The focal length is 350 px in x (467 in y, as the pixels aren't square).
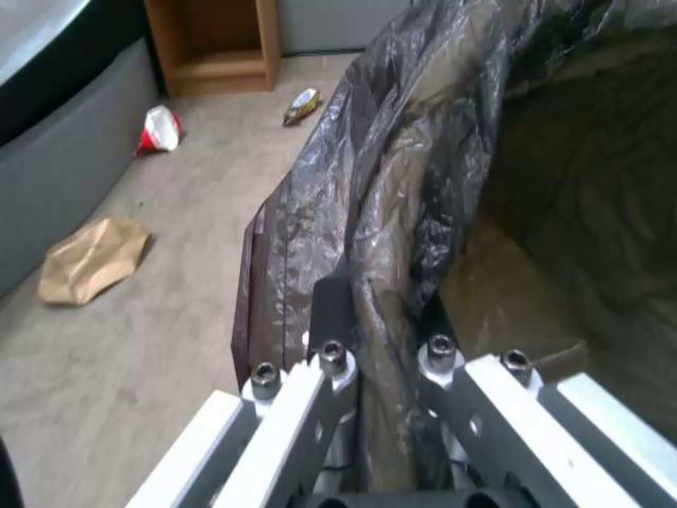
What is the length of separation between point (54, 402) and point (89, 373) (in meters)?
0.053

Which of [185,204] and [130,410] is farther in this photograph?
[185,204]

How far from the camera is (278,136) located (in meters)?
1.110

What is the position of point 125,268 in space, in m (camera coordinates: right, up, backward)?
(-0.452, -0.018, -0.729)

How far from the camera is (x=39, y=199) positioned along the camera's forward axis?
74.5cm

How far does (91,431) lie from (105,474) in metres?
0.069

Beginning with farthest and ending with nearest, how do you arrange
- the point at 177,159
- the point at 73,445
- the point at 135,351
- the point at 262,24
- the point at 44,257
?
the point at 262,24 → the point at 177,159 → the point at 44,257 → the point at 135,351 → the point at 73,445

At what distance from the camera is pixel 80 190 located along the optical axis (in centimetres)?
84.9

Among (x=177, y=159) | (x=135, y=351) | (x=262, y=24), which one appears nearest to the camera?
(x=135, y=351)

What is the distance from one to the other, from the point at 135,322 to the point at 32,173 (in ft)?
1.189

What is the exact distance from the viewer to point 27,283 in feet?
2.326

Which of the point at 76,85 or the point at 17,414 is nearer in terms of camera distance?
the point at 17,414

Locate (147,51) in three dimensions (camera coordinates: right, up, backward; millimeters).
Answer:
(-652, 524, -1164)

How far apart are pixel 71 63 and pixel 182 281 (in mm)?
534

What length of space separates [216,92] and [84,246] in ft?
2.650

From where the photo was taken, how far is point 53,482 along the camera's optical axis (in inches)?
18.34

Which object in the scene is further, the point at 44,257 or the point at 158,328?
the point at 44,257

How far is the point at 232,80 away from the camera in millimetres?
1333

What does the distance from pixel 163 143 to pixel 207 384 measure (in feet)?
2.490

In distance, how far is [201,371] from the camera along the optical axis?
0.569 m

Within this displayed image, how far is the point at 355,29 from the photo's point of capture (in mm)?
1527

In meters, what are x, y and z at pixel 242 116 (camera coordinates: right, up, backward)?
(-0.334, 0.369, -1.207)

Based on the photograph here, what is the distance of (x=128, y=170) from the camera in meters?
1.011
